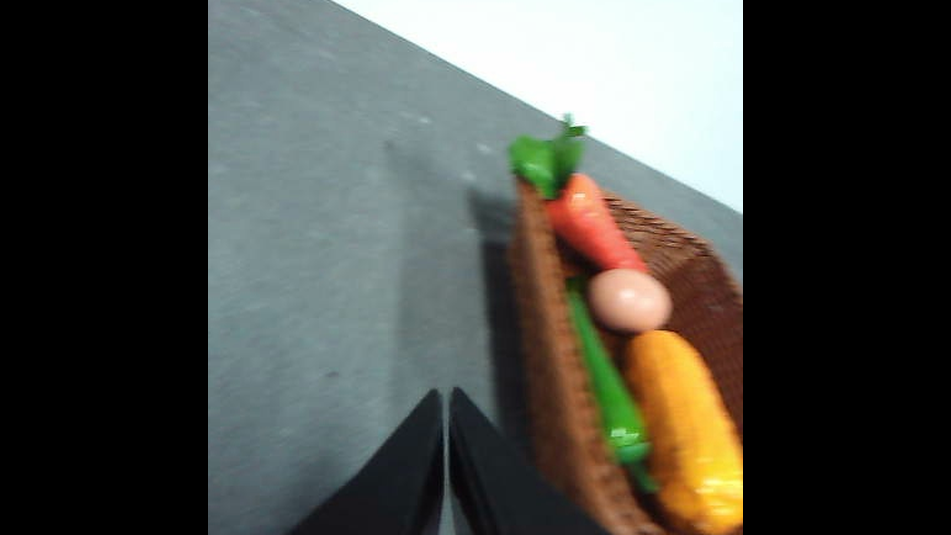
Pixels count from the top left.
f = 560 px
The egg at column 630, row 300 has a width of 0.056m.
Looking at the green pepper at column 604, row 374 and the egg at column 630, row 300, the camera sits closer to the green pepper.
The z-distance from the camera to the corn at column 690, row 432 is 0.281m.
